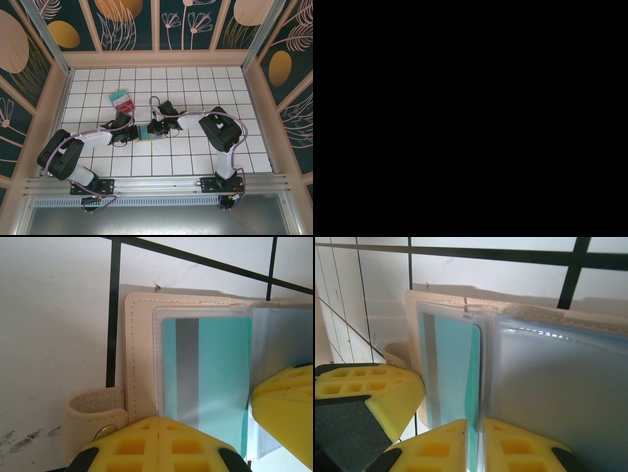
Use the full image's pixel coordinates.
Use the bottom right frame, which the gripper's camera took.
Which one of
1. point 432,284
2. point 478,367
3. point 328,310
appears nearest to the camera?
point 478,367

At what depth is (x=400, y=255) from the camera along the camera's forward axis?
0.415 ft

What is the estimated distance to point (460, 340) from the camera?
9.3 centimetres

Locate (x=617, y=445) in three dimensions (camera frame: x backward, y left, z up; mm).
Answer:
(-54, -42, -25)

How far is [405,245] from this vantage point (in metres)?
0.119

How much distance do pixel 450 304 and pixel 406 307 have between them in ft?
0.170

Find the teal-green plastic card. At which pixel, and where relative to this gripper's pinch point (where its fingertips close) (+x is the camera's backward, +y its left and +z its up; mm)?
[451,379], offset (-13, 13, 22)

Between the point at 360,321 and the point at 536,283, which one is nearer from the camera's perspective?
the point at 536,283

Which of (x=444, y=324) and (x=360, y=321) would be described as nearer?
(x=444, y=324)

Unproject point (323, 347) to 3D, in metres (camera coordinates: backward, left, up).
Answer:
(-0.517, 0.401, 0.025)

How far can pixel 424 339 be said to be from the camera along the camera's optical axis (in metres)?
0.118

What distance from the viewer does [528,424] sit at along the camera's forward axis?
75mm

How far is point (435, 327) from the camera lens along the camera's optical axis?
0.106 meters

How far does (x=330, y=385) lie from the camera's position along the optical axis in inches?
4.48

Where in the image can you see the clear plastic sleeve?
[559, 393]

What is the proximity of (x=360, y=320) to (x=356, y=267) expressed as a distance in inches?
2.38

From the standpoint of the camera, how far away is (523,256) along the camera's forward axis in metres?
0.067

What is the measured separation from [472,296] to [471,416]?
0.059 m

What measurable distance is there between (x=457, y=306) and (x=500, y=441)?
63mm
